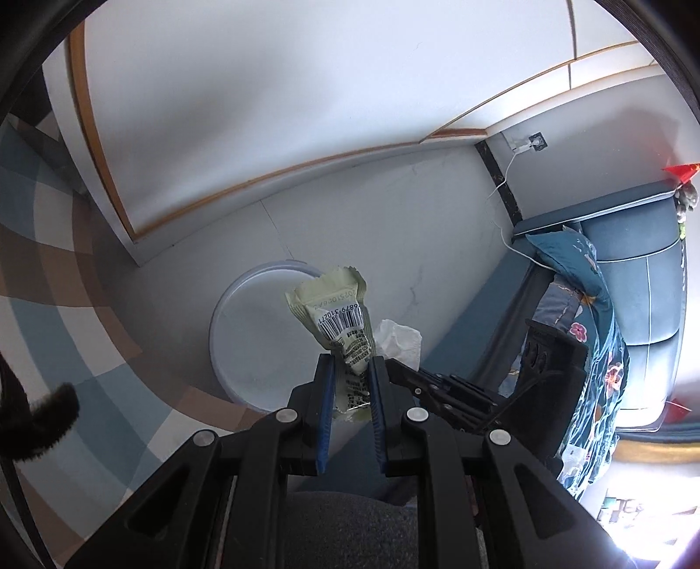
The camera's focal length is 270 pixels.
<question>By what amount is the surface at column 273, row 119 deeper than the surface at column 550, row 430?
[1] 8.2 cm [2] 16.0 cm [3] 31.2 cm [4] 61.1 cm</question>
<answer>[2]</answer>
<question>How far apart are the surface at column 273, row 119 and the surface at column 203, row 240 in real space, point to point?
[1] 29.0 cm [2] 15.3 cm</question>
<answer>[1]</answer>
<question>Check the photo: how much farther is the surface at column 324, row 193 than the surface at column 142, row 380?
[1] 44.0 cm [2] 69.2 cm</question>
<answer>[1]</answer>
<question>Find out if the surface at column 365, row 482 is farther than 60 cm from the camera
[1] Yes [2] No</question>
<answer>[2]</answer>
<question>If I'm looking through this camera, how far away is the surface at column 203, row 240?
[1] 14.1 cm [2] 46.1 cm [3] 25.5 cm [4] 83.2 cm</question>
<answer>[2]</answer>
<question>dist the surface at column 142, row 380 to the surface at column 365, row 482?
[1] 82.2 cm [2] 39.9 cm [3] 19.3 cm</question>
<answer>[2]</answer>
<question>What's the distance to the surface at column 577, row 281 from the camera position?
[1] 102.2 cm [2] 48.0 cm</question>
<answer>[2]</answer>
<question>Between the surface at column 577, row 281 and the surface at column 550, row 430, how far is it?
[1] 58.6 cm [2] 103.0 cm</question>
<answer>[1]</answer>
